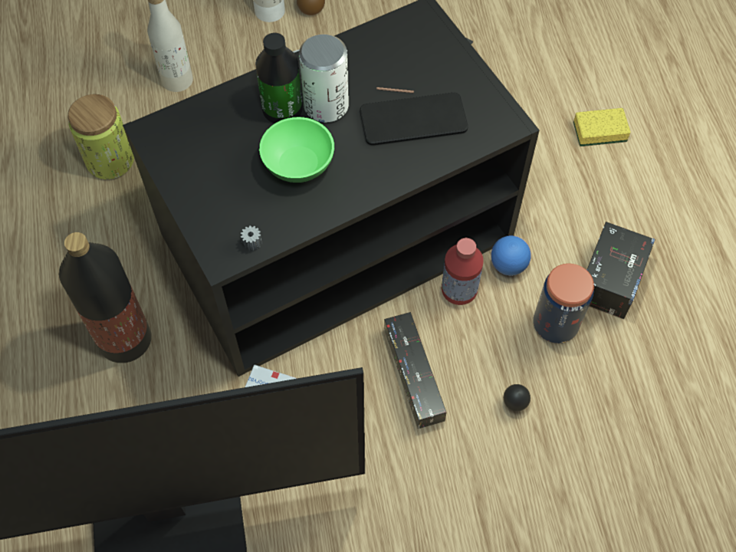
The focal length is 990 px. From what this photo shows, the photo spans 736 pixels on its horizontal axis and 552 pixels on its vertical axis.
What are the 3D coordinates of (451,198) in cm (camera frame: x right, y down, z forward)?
(13.1, -12.2, 157.2)

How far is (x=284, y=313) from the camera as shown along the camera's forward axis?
5.380 feet

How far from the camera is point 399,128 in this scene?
4.740ft

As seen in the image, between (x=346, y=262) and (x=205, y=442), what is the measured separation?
0.414 metres

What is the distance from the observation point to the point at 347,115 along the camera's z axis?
146.7cm

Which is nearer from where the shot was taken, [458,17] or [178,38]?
[178,38]

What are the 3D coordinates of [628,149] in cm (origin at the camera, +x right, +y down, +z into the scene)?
(47.5, -23.0, 181.4)

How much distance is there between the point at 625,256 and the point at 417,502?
1.723 ft

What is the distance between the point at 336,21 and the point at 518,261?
65.7cm

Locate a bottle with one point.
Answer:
(104, 299)

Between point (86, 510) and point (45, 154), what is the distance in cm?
74.0

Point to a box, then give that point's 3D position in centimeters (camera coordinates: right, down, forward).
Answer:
(618, 268), at (40.6, -1.2, 161.5)

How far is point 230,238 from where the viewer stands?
4.479ft

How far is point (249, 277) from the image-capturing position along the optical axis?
4.937ft

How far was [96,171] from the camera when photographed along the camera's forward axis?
1.759 metres

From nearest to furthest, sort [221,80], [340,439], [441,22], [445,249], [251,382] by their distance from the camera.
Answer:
1. [340,439]
2. [251,382]
3. [441,22]
4. [445,249]
5. [221,80]

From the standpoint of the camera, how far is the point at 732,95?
1.874 metres

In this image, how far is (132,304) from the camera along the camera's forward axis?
4.940 ft

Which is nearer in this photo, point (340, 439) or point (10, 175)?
point (340, 439)
